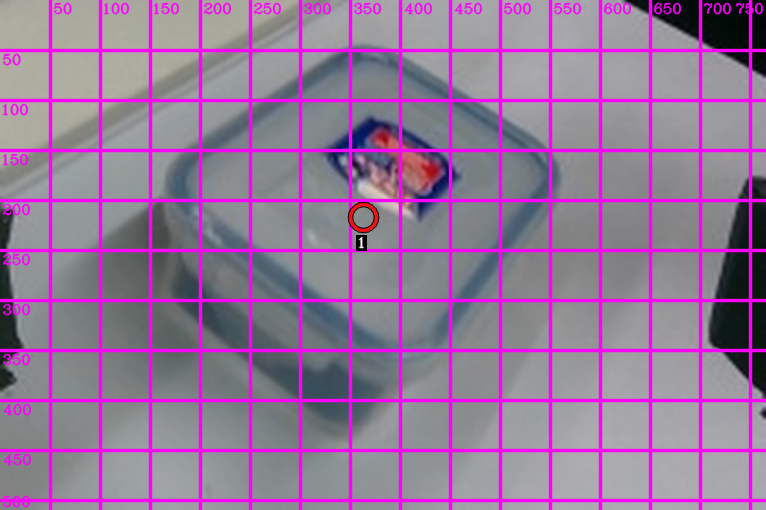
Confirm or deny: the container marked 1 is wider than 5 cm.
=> yes
